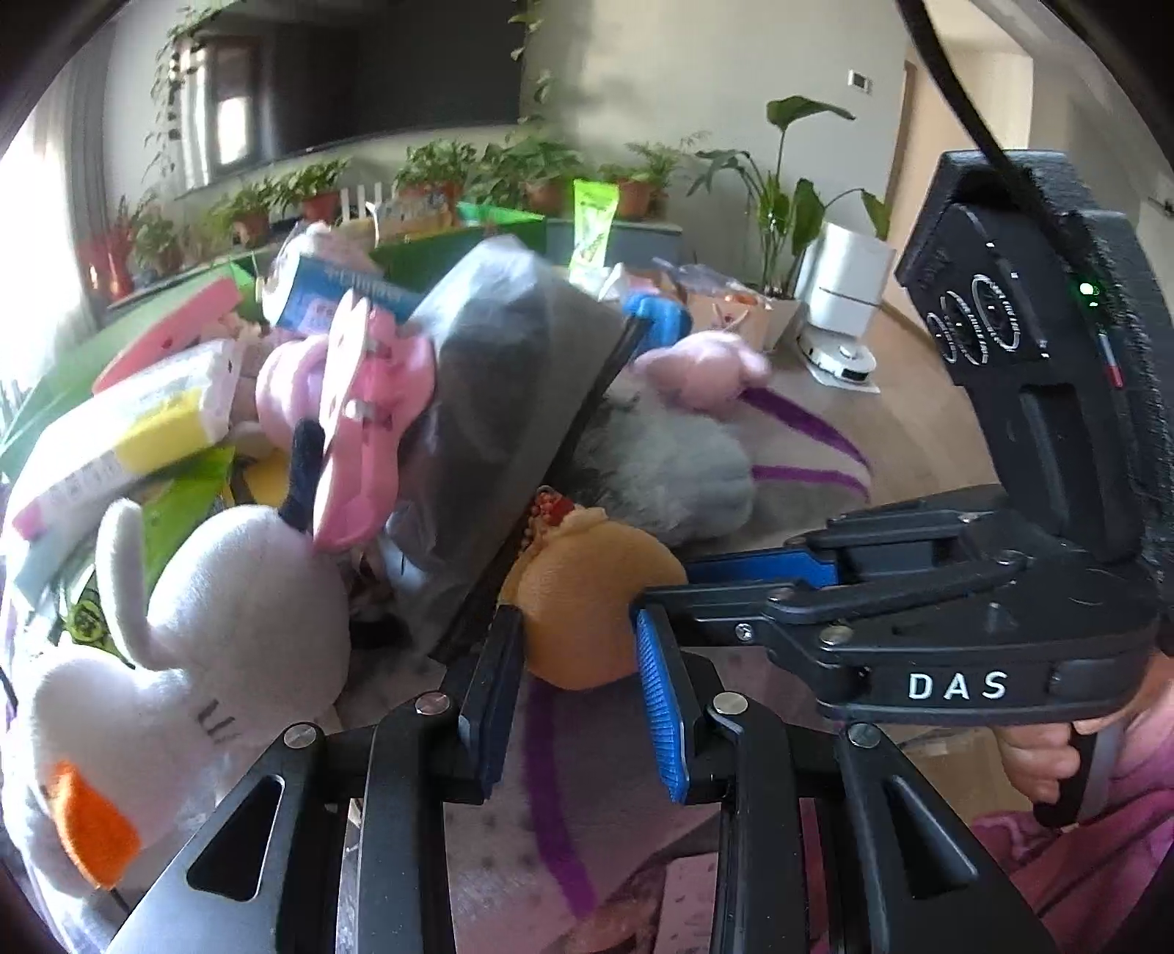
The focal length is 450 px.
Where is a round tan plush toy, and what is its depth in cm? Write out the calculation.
Position in the image: (585, 564)
Edges: (539, 676), (620, 523)
Span in pixels = sqrt((620 - 539)**2 + (676 - 523)**2) = 173 px
Actual span ~ 4.9 cm
Distance = focal length * actual span / span in pixels = 450 * 4.9 / 173 = 12.7 cm
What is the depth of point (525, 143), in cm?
108.3
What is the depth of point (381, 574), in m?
0.14
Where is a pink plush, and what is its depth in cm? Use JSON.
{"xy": [706, 369], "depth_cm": 19.7}
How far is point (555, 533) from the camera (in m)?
0.12
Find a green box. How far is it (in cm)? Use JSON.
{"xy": [413, 263], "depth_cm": 32.0}
